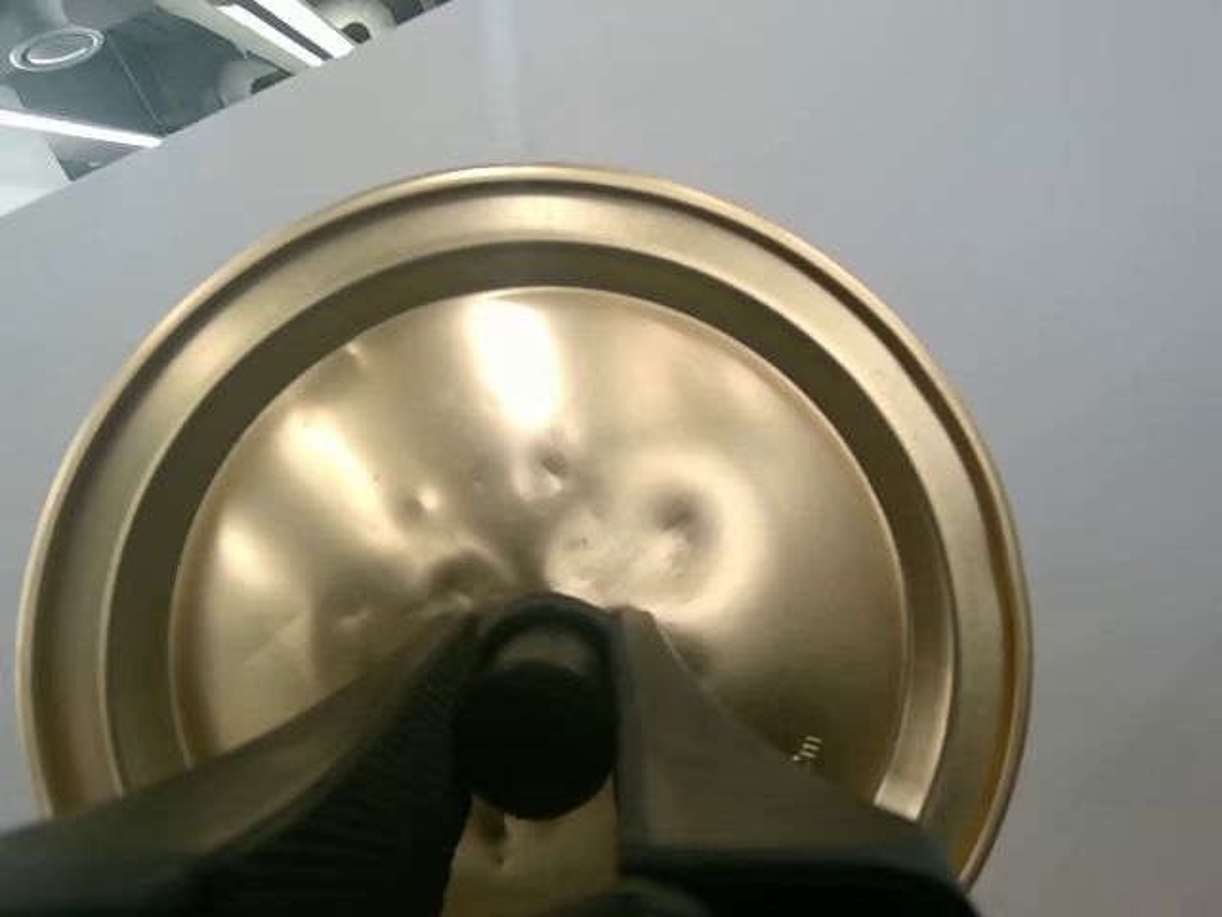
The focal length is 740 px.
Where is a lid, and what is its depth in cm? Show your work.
Pixel: (485, 386)
Endpoints: (61, 471), (1013, 540)
Apparent size = sqrt((1013 - 61)^2 + (540 - 471)^2) = 954 px
True size ≈ 17.7 cm
Distance from the camera = focal length * true size / apparent size = 740 * 17.7 / 954 = 13.7 cm
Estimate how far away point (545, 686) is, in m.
0.108
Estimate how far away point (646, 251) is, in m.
0.141
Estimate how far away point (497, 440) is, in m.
0.144
